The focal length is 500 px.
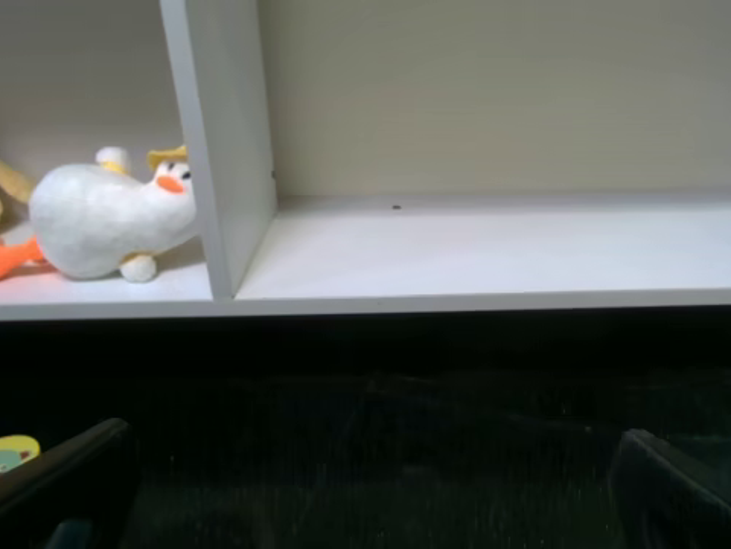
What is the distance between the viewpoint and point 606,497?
0.27 meters

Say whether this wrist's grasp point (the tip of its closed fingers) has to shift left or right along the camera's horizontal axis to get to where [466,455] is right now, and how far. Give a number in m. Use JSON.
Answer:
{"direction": "right", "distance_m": 0.060}

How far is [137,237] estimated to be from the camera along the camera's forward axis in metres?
0.33

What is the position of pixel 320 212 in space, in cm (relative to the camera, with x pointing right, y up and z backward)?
(-4.0, 5.5, -44.9)

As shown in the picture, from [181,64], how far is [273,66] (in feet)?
0.59

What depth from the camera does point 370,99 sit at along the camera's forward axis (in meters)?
0.44

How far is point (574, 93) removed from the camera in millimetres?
439

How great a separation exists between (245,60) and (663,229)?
1.152ft

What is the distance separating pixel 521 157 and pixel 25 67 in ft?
1.42

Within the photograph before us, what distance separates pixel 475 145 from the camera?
460 mm

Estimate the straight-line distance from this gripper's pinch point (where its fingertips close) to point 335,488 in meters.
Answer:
0.21

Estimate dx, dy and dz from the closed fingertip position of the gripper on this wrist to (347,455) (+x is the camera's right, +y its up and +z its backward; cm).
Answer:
(-1.3, -8.1, -21.0)

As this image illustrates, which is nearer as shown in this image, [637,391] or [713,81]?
[637,391]

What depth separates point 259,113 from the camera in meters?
0.41

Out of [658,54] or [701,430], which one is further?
[658,54]

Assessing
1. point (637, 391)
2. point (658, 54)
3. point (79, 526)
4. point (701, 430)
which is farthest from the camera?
point (658, 54)

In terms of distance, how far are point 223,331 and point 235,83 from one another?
0.676 ft

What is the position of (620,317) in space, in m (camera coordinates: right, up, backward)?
(0.215, -0.037, -0.415)

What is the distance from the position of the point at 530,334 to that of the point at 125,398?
31.6 centimetres

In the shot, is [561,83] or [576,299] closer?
[576,299]

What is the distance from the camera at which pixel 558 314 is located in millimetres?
423

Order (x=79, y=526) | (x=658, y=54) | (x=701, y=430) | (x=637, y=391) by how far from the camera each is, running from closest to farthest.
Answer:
(x=79, y=526) → (x=701, y=430) → (x=637, y=391) → (x=658, y=54)

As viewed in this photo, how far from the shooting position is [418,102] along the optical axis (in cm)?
44.2

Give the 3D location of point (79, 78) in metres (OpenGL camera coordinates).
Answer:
(-0.237, 0.162, -0.417)

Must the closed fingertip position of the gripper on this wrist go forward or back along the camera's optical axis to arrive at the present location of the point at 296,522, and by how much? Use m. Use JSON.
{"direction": "forward", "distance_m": 0.171}

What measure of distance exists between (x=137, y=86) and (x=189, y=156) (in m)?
0.19

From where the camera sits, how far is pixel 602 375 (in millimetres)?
359
